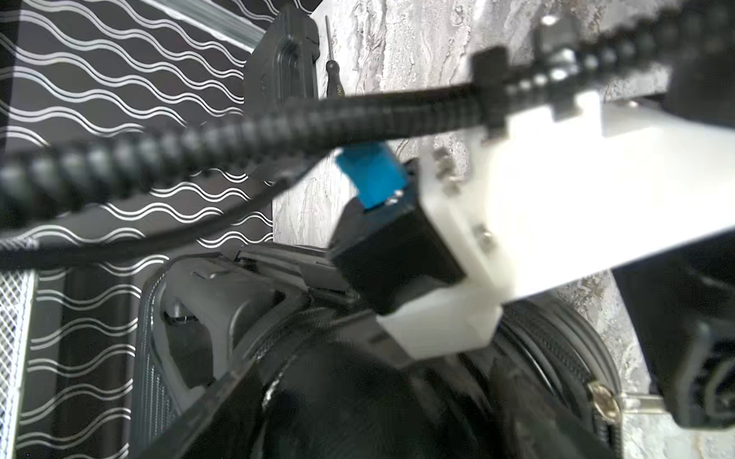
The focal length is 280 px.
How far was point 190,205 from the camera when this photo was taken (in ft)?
1.680

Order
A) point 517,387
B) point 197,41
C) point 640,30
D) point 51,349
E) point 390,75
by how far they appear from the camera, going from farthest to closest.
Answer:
point 197,41 > point 51,349 > point 390,75 > point 517,387 > point 640,30

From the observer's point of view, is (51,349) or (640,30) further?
(51,349)

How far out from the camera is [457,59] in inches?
11.46

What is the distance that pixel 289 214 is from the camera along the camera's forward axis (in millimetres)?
533

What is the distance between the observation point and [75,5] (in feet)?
1.480

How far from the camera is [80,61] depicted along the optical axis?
44.5 centimetres

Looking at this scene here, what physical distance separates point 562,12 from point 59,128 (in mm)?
640

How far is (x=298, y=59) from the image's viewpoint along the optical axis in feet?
1.494

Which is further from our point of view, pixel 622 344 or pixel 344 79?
pixel 344 79

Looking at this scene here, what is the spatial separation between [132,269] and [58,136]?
205mm

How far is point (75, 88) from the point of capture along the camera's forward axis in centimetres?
43.6

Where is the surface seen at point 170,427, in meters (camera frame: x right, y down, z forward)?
(-0.042, 0.040, 0.063)

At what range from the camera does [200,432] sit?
0.064 m

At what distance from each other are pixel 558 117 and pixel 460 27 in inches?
11.92

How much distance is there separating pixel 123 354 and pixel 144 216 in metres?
0.201

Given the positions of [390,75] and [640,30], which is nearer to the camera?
[640,30]

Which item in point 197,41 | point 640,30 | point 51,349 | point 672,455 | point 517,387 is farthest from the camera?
point 197,41

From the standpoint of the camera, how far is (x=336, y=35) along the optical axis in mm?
449

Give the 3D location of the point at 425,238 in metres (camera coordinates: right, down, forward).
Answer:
(0.014, 0.002, 0.066)

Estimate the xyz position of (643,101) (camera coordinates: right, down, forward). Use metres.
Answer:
(0.063, -0.027, 0.061)

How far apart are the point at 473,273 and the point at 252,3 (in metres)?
0.742

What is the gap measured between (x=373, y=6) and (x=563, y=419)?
467mm
